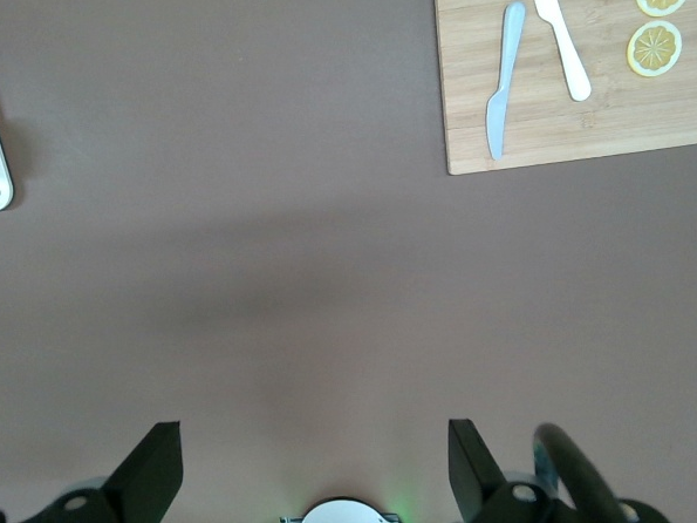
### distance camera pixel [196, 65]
The range from the camera to pixel [196, 65] is 549 mm.

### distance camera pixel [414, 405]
The range from the camera to pixel [414, 405] is 656 mm.

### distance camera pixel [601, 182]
The range from the camera to pixel [601, 182] is 567 mm.

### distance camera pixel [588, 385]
The range from the camera to pixel [588, 385] is 638 mm.

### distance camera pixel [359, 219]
The range from the camera to pixel [359, 219] is 590 mm.

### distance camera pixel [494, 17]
The range from the camera to pixel [494, 17] is 519 mm.

